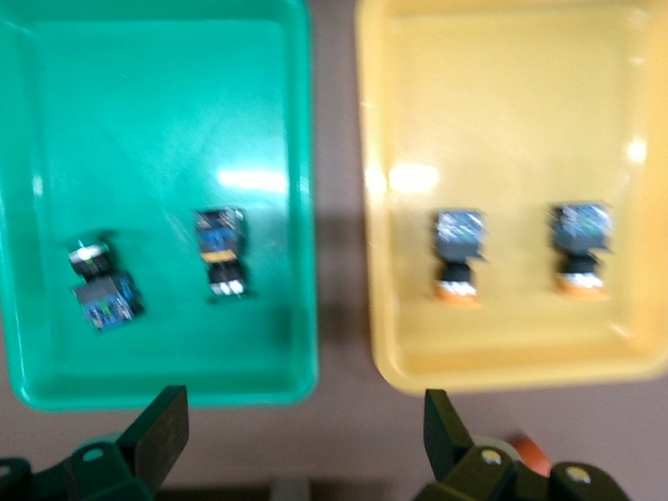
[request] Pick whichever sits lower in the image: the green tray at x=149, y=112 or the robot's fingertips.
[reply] the robot's fingertips
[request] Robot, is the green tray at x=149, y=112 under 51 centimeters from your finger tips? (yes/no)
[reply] yes
